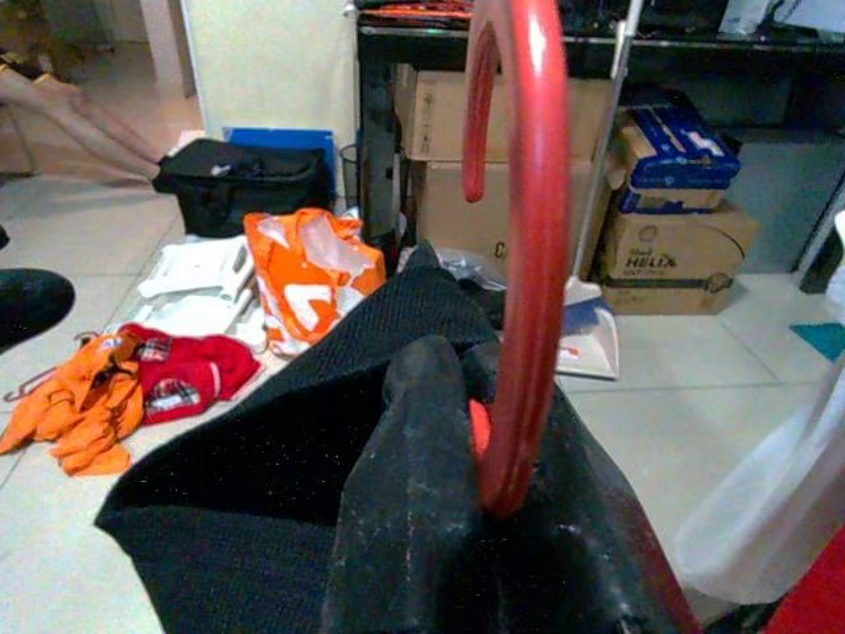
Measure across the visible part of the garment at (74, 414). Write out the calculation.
Real size ≈ 25.0 cm
Edge pixels: (61, 465), (94, 338)
Size in the image = √((94 - 61)² + (465 - 338)²) = 131 px
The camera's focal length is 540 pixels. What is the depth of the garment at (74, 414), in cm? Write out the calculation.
Distance from the camera = focal length × real size / size in the image = 540 × 25.0 / 131 = 103.1 cm
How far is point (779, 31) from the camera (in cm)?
114.0
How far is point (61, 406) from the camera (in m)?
0.981
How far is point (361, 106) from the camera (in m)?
1.103
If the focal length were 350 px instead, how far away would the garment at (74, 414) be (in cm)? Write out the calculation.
Distance from the camera = focal length × real size / size in the image = 350 × 25.0 / 131 = 66.8 cm
